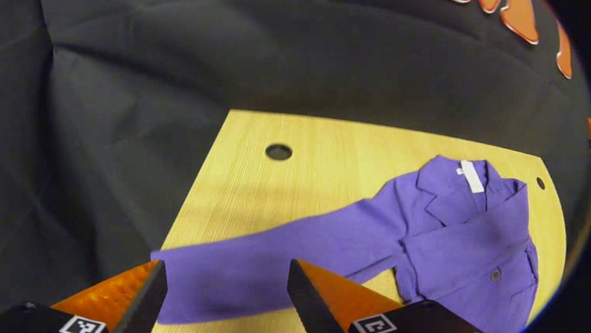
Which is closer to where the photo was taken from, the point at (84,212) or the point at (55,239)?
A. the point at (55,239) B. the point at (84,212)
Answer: A
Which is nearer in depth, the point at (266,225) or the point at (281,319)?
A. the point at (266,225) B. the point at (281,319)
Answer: B
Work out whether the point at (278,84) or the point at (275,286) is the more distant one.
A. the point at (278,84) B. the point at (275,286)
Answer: A
